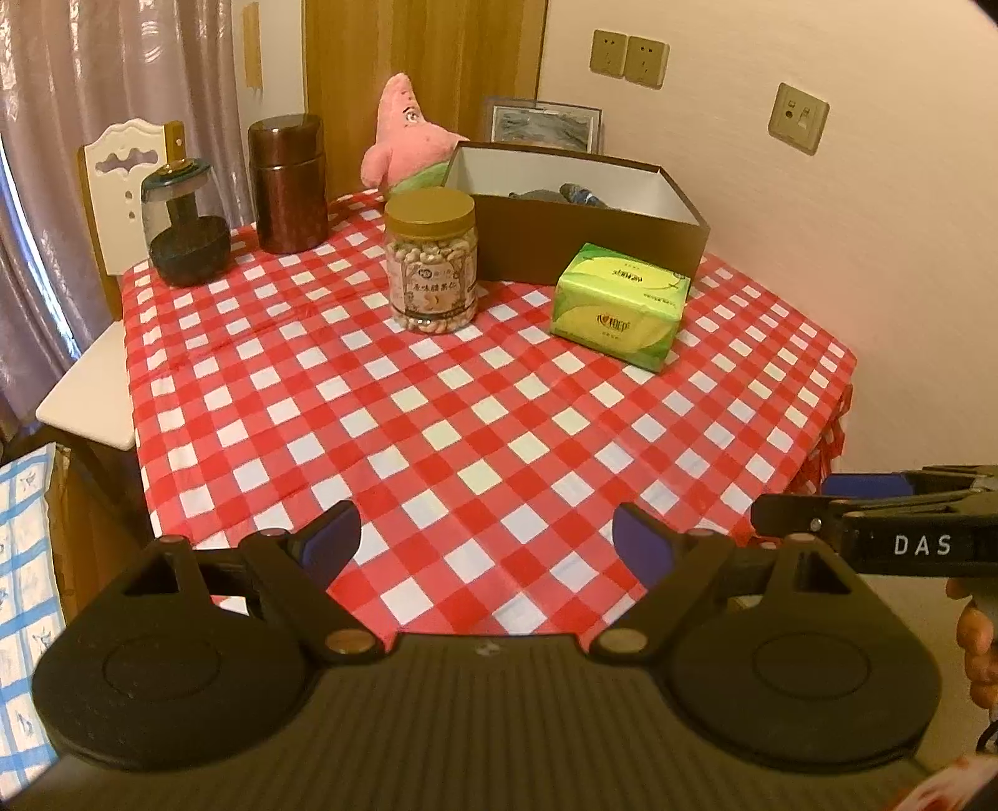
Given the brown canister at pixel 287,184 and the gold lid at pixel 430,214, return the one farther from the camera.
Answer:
The brown canister
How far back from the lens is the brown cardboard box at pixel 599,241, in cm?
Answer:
53.6 centimeters
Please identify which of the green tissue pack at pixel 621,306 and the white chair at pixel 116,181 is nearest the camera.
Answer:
The green tissue pack
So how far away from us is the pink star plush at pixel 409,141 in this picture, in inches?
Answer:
25.5 inches
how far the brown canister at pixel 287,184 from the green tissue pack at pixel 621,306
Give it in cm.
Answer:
46.3 centimeters
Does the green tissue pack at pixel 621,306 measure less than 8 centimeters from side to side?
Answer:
Nope
